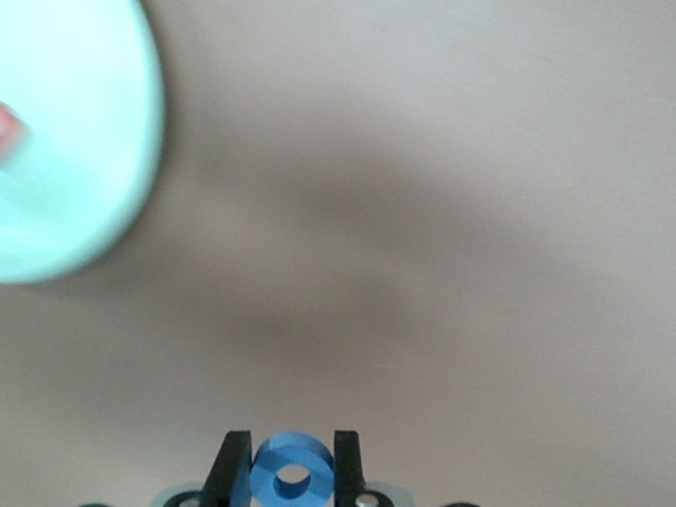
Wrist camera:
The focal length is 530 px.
depth of the green plate seen at (89, 135):
10.3 inches
the green plate seen at (89, 135)–the spot at (27, 303) distance:
4.5 inches
the spot at (427, 246) vs the spot at (77, 381) nearer:
the spot at (427, 246)
the spot at (448, 449) z-depth:
12.3 inches
the spot at (275, 333) depth estimate:
11.7 inches
the spot at (27, 303) distance from viewpoint:
11.9 inches
